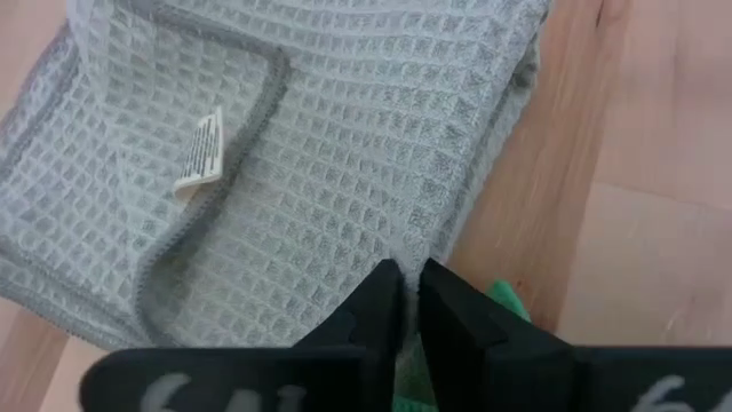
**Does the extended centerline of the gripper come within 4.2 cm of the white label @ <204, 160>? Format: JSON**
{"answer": false}

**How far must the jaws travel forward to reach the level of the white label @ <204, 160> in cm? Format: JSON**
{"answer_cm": 2.5}

